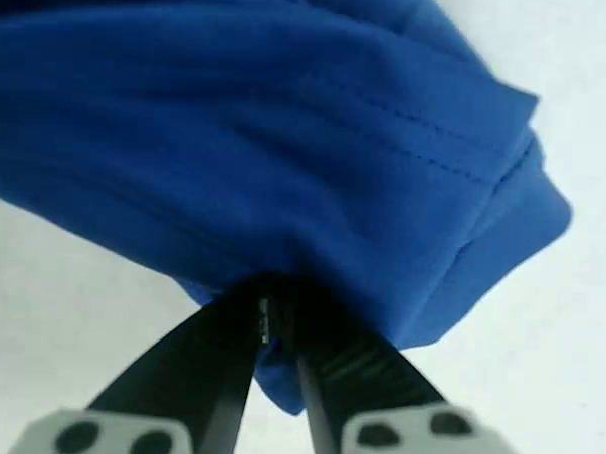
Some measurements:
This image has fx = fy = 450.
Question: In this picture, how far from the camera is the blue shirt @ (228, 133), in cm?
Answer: ~11.1 cm

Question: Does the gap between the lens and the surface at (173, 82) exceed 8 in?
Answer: nope

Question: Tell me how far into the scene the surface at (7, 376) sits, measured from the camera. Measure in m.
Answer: ~0.130 m

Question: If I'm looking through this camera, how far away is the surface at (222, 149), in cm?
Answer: ~11.1 cm

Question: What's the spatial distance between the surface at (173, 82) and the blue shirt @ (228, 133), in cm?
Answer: ~1.7 cm

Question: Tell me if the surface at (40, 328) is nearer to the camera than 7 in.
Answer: yep

